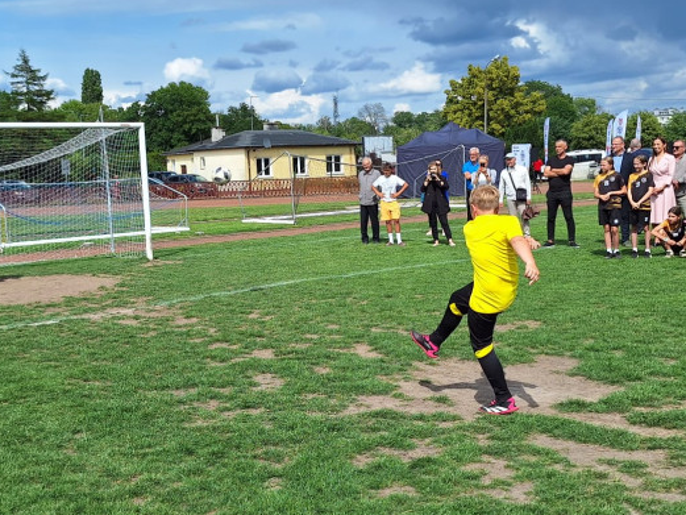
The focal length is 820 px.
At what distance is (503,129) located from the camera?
58.3m

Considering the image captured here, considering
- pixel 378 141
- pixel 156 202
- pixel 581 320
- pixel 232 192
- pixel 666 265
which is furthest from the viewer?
pixel 378 141

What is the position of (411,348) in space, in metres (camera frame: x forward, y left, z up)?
(8.34, -0.69, -0.92)

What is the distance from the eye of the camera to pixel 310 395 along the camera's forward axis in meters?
6.71

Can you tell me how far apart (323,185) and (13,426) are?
1684 inches

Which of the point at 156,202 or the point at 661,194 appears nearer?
the point at 661,194

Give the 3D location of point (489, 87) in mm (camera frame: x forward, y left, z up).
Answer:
(56953, -10033, 11737)

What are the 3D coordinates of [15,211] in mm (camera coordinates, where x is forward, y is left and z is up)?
(25452, 10440, 1465)

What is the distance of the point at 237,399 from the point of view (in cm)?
664

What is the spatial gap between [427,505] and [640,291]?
744 cm

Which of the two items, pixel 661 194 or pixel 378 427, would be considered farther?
pixel 661 194

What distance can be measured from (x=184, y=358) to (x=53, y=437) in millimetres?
2359

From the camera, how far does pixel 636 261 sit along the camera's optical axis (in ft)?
46.1

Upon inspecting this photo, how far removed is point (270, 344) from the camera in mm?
8598

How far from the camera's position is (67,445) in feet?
18.5

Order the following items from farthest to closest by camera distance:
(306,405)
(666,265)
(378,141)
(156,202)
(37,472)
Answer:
(378,141) > (156,202) > (666,265) > (306,405) > (37,472)

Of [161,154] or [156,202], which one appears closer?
[156,202]

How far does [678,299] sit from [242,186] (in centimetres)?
3915

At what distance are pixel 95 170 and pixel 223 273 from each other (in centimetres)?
931

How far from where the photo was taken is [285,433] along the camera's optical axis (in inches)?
227

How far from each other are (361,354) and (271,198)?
38.3m

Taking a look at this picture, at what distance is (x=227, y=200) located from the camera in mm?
44065

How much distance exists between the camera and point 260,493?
4.78 meters
